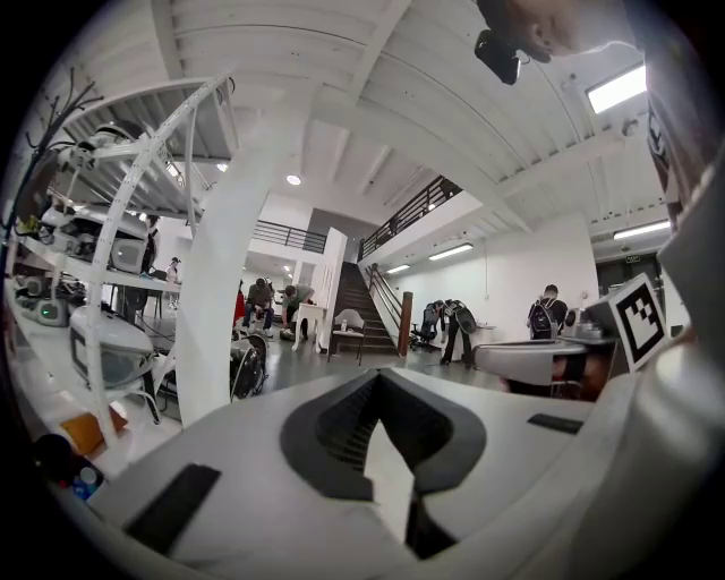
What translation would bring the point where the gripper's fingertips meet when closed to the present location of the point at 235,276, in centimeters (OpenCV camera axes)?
(-69.0, -10.5, 62.5)

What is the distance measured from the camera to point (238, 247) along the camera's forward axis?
2.356 feet

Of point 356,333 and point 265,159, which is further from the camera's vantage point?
point 356,333

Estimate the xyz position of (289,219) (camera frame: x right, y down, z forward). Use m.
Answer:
(-2.712, -2.293, 5.231)

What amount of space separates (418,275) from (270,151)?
4309 millimetres

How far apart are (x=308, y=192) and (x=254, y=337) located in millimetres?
5666

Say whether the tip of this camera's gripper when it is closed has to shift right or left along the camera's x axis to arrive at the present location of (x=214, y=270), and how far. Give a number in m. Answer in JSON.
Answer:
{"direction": "left", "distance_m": 0.696}

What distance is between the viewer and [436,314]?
11.202 ft

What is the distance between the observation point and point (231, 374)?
81.1cm

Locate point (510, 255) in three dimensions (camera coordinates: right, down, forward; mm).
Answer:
(2378, -540, 2410)

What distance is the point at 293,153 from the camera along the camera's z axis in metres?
3.897

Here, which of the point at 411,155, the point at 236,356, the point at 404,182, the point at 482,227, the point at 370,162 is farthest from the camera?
the point at 404,182

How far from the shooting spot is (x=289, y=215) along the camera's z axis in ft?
17.150

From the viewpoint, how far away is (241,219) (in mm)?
691

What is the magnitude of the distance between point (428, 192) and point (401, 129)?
88.45 inches

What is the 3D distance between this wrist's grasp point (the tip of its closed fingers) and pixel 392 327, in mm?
3750

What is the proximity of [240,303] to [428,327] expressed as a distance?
3.409 meters

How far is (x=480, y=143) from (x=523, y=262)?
1.979 m

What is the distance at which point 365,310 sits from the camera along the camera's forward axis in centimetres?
380.3

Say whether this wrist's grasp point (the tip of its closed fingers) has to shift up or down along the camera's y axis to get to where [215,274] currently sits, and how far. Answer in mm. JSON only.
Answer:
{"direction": "up", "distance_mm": 109}

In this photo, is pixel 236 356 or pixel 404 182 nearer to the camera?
pixel 236 356

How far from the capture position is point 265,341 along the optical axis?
1.358 meters

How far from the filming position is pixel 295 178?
442.5 centimetres

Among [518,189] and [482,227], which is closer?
[518,189]

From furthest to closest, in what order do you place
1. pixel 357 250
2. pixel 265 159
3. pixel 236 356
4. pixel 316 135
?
pixel 357 250, pixel 316 135, pixel 236 356, pixel 265 159

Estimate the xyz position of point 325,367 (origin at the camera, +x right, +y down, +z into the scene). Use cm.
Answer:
(-50.4, 91.6, 180.9)

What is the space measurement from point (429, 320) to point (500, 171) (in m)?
2.841
